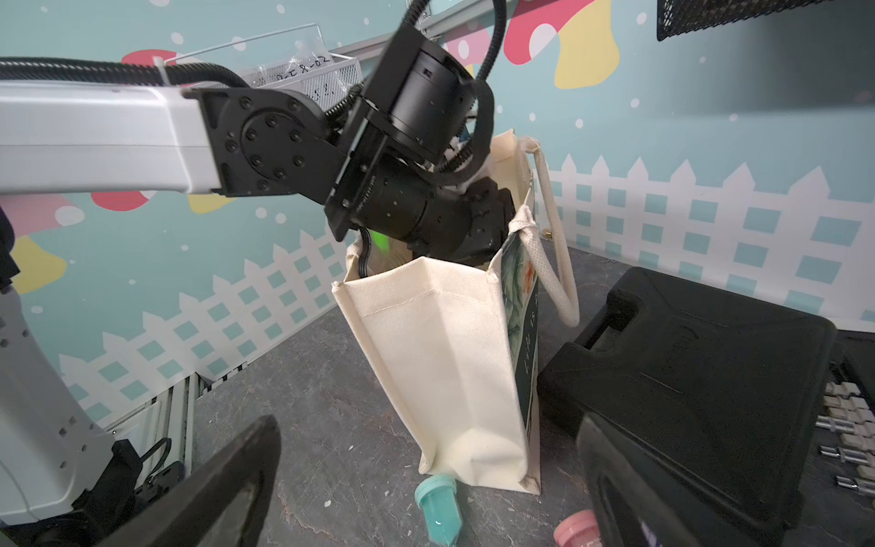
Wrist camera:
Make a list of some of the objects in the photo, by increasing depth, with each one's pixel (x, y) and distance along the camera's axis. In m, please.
1. black plastic tool case: [723, 389], 0.277 m
2. white wire basket: [326, 82], 0.514 m

